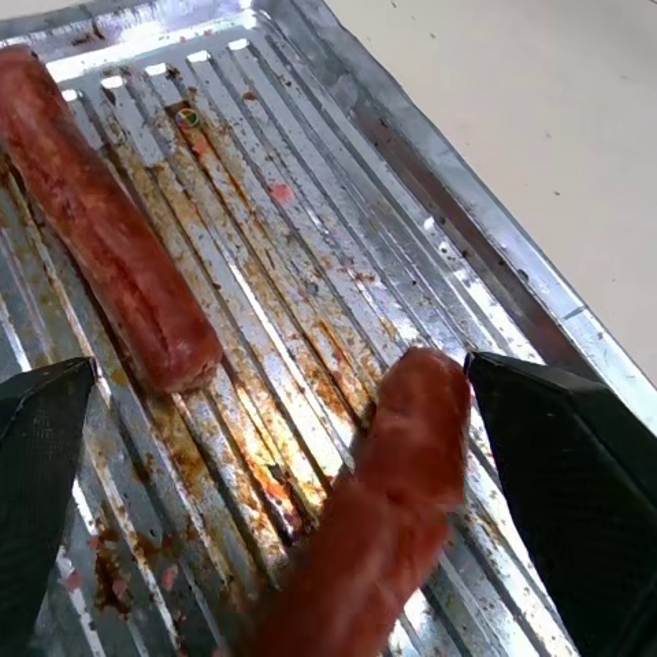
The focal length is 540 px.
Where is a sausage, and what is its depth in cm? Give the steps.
Pixel: (149, 304)
Opposite edges: (62, 240), (130, 199)
Span in pixels = √((130 − 62)² + (240 − 199)²) = 79 px
True span ≈ 1.7 cm
Distance = focal length × true span ÷ span in pixels = 540 × 1.7 ÷ 79 = 11.6 cm
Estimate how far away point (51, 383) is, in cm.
8.3
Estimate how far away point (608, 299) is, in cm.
13.9
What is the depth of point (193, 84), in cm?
15.5
